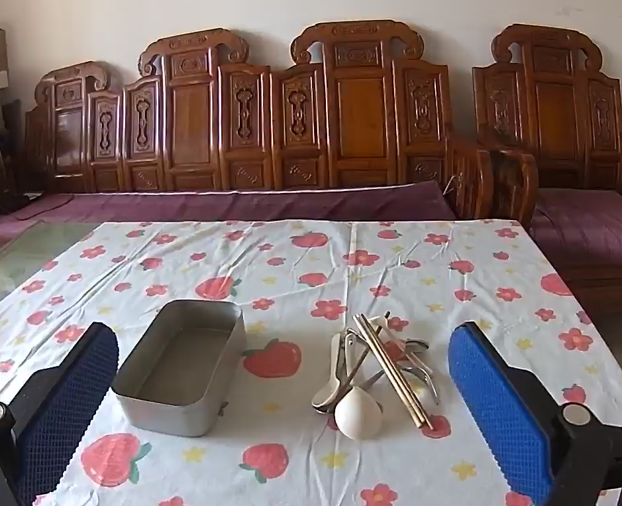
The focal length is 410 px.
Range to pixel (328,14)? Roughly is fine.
1.43 m.
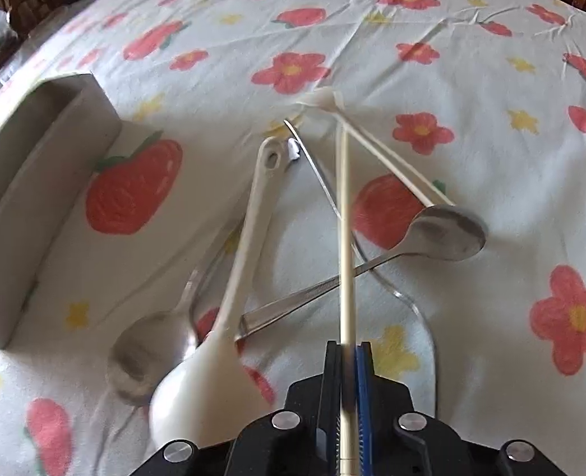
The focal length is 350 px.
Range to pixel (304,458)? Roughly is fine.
0.07 m.
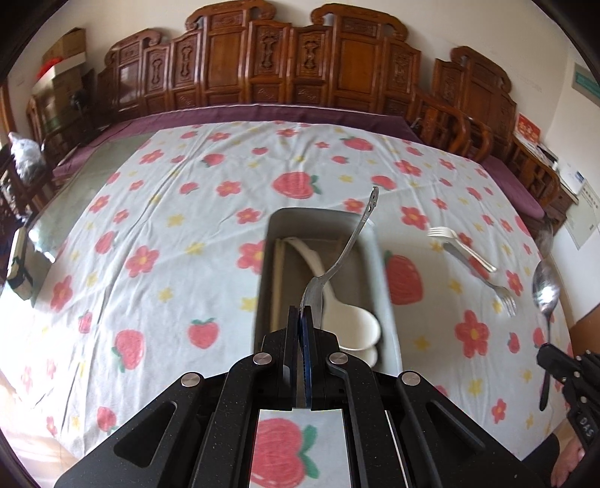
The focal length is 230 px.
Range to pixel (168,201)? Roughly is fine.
0.35 m.
